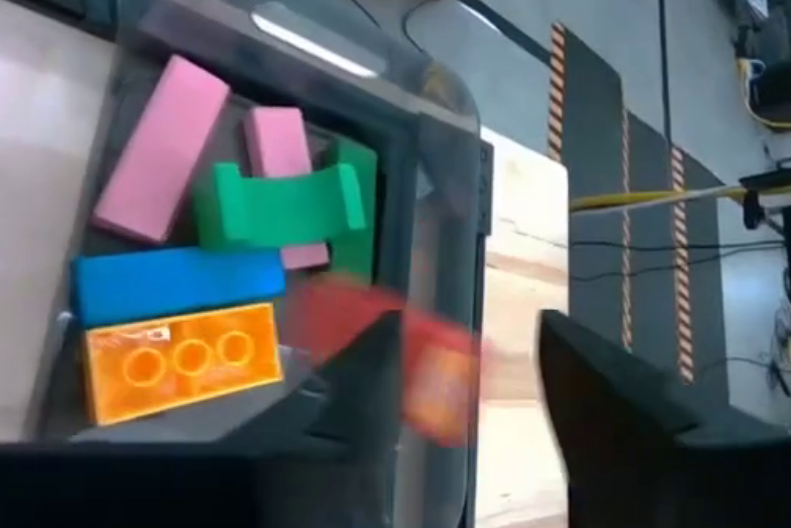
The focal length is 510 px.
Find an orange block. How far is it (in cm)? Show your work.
Pixel: (170, 362)
Opposite edges: (175, 317), (189, 402)
Size in the image = √((189 − 175)² + (402 − 317)²) = 86 px
True size ≈ 3.2 cm
Distance = focal length × true size / size in the image = 510 × 3.2 / 86 = 19.0 cm
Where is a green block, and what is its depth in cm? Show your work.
Pixel: (256, 212)
Opposite edges: (195, 206), (363, 206)
Size in the image = 363 − 195 = 168 px
True size ≈ 7.0 cm
Distance = focal length × true size / size in the image = 510 × 7.0 / 168 = 21.2 cm
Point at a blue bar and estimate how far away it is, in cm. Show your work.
Pixel: (159, 283)
Opposite edges: (176, 249), (182, 313)
Size in the image = √((182 − 176)² + (313 − 249)²) = 64 px
True size ≈ 2.5 cm
Distance = focal length × true size / size in the image = 510 × 2.5 / 64 = 19.9 cm
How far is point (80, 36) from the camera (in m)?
0.203
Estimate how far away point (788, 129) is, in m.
3.584
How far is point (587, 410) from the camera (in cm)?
8.1
